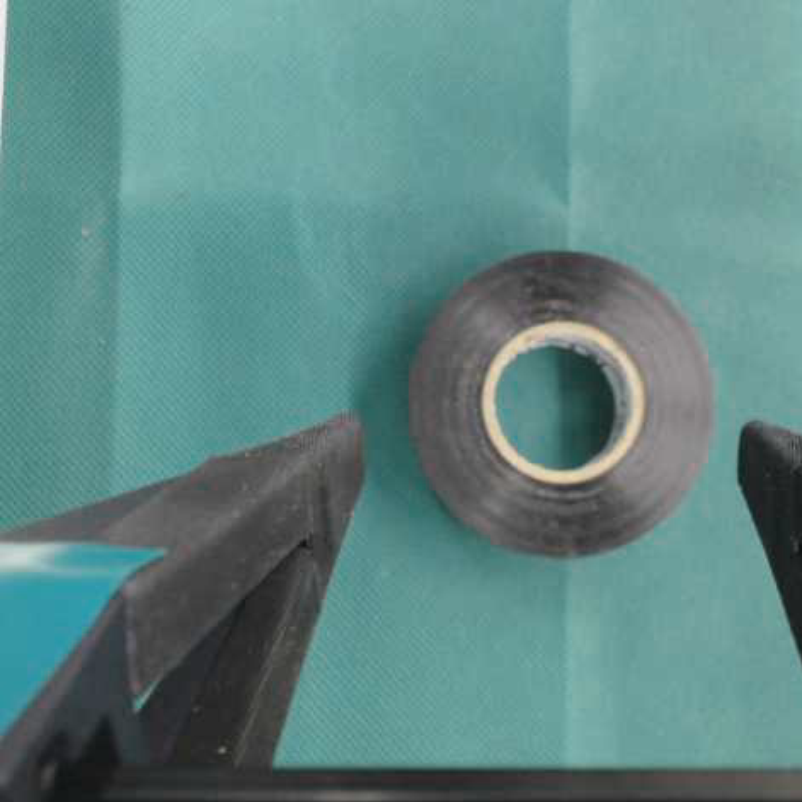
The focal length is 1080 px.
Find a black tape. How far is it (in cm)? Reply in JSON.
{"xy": [523, 511], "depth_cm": 24.5}
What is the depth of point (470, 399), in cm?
24.6
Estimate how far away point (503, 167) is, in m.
0.271
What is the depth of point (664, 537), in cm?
26.5
